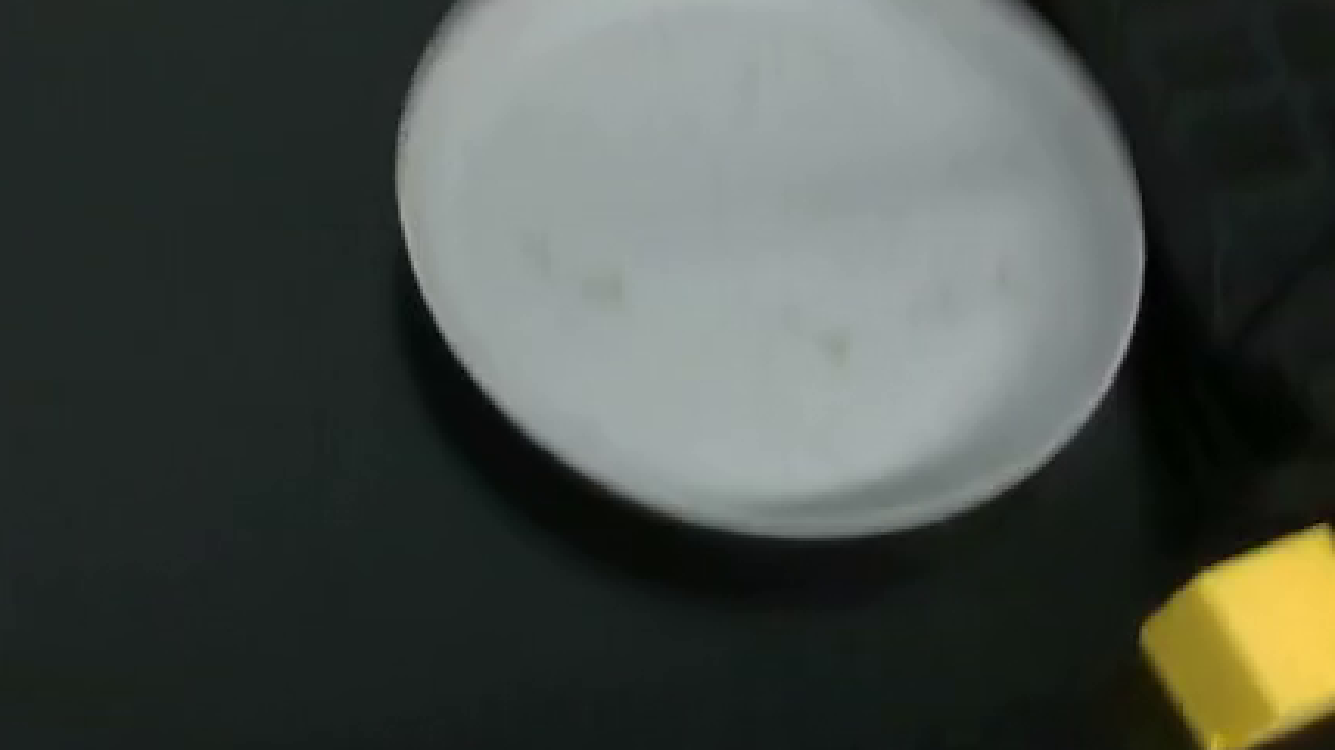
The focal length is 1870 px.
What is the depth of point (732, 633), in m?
0.445
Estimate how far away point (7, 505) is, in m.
0.436
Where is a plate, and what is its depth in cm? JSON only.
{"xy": [770, 203], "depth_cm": 50.5}
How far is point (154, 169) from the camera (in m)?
0.487
